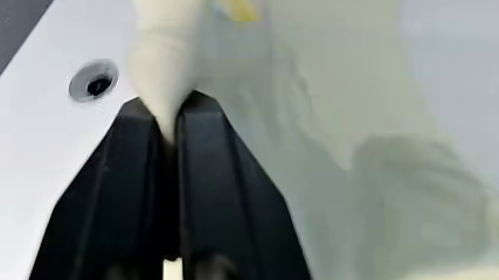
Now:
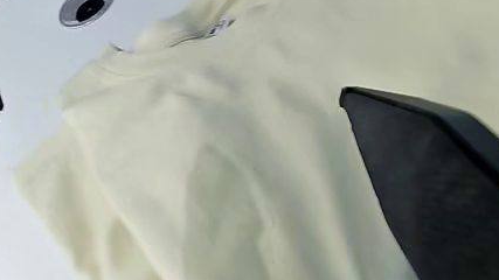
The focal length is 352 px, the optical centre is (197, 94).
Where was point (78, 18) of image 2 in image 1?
[90, 93]
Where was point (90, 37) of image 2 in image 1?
[109, 113]
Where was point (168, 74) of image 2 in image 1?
hidden
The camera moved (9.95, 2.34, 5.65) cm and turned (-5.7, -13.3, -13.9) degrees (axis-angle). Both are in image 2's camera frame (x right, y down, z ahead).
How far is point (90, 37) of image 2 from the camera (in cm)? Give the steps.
Match in image 1: (109, 113)
Lens distortion: small
With the camera's turn undone = (109, 113) rotated by (5.7, 13.3, 13.9) degrees = (194, 67)
Disparity in x = 194 - 90 = 104 px
Pixels from centre = 194 - 197 = -3 px
Depth = (focal length * move right - pixels from centre * move ahead) / disparity = (352 * 9.95 - (-3) * 5.65) / 104 = (3502.4 - (-16.95)) / 104 = 3519.35 / 104 = 33.8 cm
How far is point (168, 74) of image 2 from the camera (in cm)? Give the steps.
Match in image 1: hidden, so can't triangulate
Depth ≈ 26.0 cm
